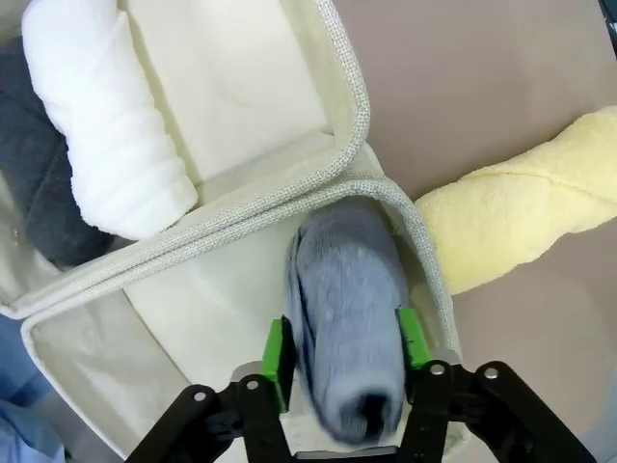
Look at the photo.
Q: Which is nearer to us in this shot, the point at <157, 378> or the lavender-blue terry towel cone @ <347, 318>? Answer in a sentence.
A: Pretty sure it's the lavender-blue terry towel cone @ <347, 318>.
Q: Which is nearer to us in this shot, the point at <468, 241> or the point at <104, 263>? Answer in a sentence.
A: Pretty sure it's the point at <104, 263>.
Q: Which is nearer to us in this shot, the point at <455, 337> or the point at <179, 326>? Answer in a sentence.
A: Pretty sure it's the point at <455, 337>.
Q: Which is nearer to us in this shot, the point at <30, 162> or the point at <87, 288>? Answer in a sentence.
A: Pretty sure it's the point at <87, 288>.
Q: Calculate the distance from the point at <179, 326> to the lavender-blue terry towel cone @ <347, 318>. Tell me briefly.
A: Best guess: 26.0cm.
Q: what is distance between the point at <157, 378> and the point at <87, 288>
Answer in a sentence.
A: I'd say 19.3cm.
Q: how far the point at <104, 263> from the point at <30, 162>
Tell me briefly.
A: ~13.0cm
